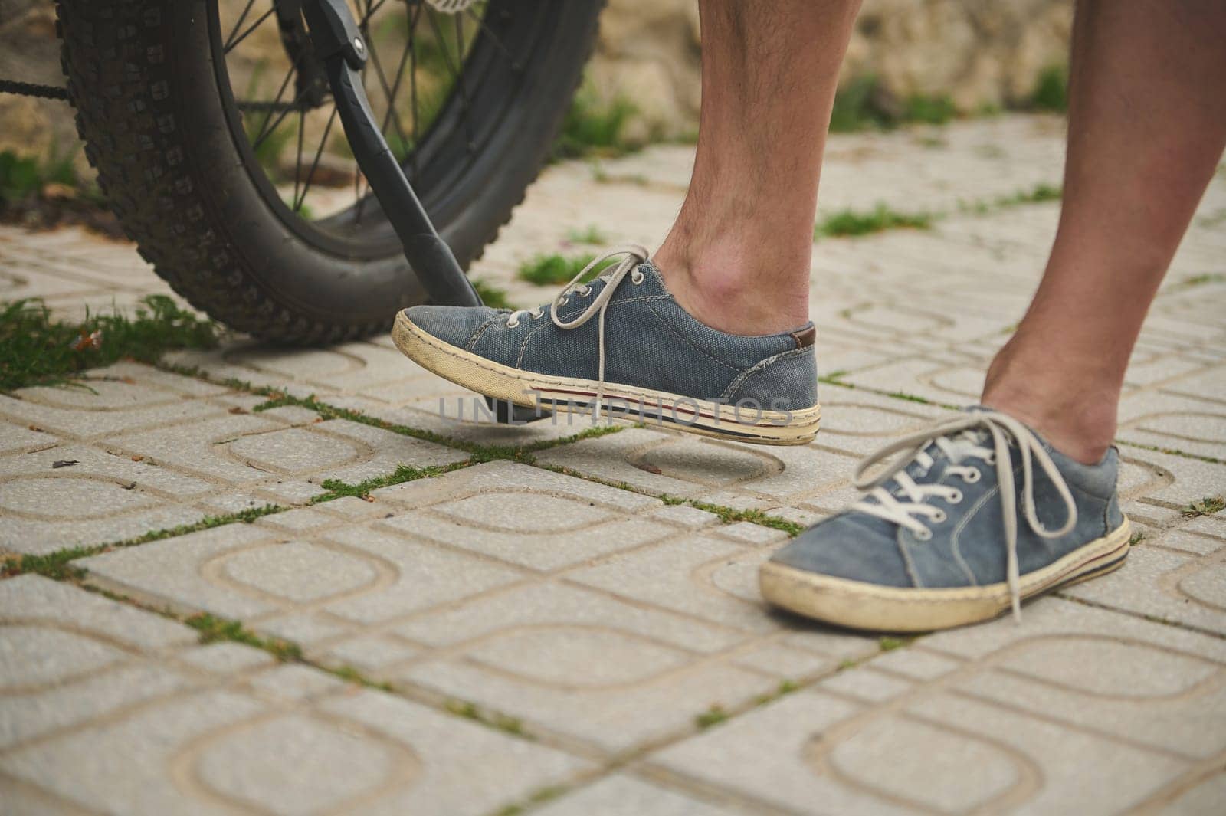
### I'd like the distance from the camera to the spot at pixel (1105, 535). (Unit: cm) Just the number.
123.3

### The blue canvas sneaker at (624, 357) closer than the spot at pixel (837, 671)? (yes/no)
no

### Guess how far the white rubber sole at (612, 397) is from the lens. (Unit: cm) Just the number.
139.5

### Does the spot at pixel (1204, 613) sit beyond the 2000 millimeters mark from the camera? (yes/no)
no

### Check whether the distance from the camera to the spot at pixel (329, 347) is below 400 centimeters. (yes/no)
yes

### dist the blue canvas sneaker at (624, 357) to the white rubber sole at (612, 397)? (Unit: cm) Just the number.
2.8

